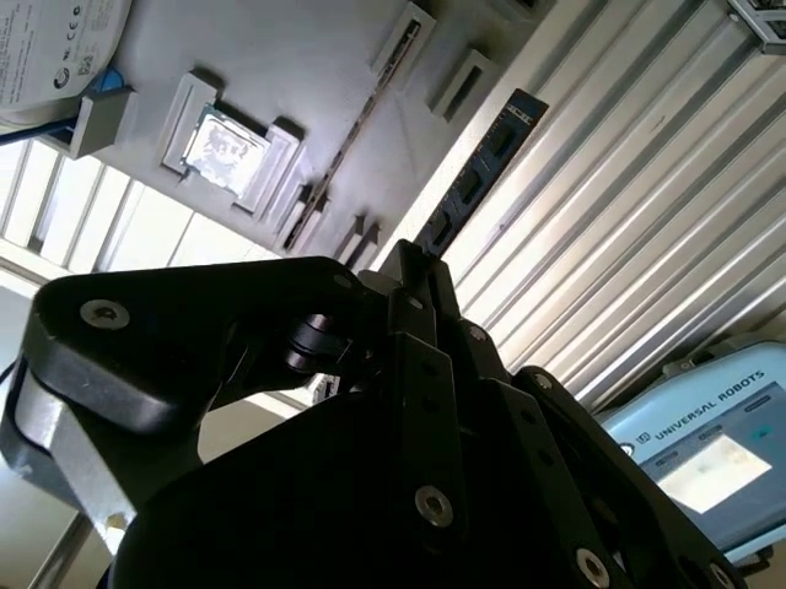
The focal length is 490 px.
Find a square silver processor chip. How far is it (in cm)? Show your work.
Pixel: (225, 152)
Endpoints: (193, 135), (257, 171)
Size in the image = √((257 − 193)² + (171 − 135)²) = 73 px
Actual size ≈ 3.7 cm
Distance from the camera = focal length × actual size / size in the image = 490 × 3.7 / 73 = 24.8 cm
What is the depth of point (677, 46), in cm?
25.1
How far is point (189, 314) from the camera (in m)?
0.080
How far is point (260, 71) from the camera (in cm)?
24.9
